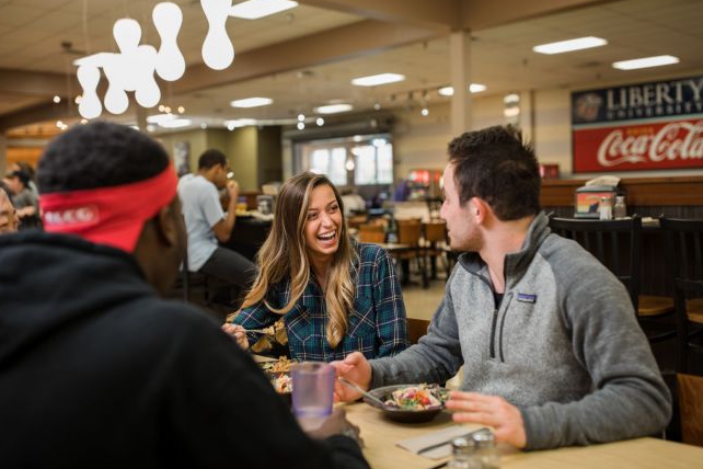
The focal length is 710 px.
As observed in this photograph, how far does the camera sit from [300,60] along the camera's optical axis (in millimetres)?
9515

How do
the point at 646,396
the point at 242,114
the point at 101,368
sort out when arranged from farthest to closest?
the point at 242,114, the point at 646,396, the point at 101,368

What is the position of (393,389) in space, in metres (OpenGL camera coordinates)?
(0.10, -0.38, -1.75)

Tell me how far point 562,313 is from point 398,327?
0.95 m

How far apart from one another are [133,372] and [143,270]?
23 cm

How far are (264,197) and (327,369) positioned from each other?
6.27m

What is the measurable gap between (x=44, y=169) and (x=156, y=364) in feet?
1.15

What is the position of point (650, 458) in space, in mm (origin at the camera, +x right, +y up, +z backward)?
(572, -428, -1357)

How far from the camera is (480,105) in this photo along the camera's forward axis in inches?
620

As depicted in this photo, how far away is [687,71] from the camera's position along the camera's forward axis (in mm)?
12384

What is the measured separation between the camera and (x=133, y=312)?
2.75 feet

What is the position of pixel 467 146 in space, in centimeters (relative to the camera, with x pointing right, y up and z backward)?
(29, 22, -177)

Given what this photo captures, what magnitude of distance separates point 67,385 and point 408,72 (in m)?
11.7

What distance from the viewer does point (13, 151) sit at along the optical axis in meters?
19.3

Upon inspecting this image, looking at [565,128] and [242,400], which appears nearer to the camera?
[242,400]

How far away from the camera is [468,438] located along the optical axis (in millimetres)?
1220

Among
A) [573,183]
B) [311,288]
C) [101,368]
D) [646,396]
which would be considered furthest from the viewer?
[573,183]

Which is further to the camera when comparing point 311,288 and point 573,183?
point 573,183

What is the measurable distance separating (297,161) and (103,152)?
19.7m

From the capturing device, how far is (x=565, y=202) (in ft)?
18.4

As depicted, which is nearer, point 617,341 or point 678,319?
point 617,341

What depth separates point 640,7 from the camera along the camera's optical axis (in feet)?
26.2

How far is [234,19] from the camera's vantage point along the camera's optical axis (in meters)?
8.22
